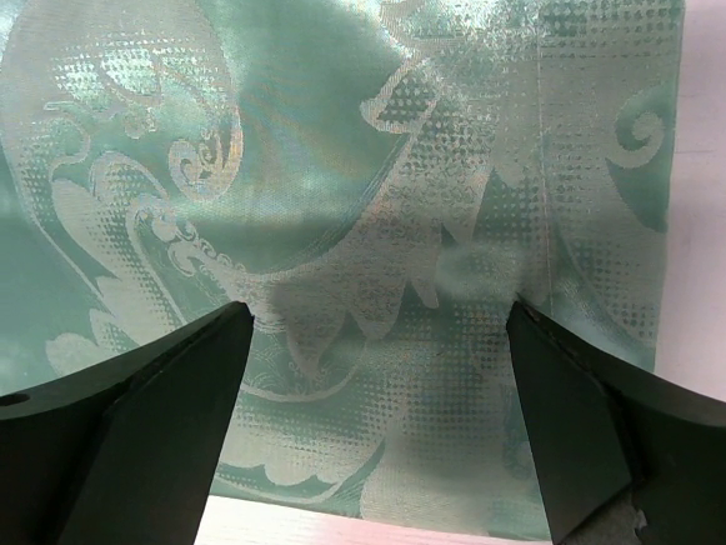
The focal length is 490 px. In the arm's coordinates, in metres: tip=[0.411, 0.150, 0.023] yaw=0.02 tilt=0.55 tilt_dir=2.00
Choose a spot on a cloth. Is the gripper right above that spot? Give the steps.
Cloth: pixel (349, 140)
Where the gripper would land: (384, 306)
Offset right in the picture: about -0.009 m
Offset up in the picture: about 0.051 m
Picture right, in the arm's axes = (cos(yaw), sin(yaw)) = (cos(0.02), sin(0.02)) = (1.000, 0.020)
Picture up, in the arm's axes = (-sin(yaw), cos(yaw)) = (-0.020, 1.000)
Move = offset right * picture right + offset up * picture up = -0.009 * (1.000, 0.020) + 0.051 * (-0.020, 1.000) = (-0.010, 0.051) m
Goal = tip + move = (0.411, 0.150) + (-0.010, 0.051) = (0.401, 0.201) m
Length of the move = sqrt((-0.010)^2 + 0.051^2) = 0.052 m
Lined up (within 0.02 m)? 0.052 >= 0.02, so no
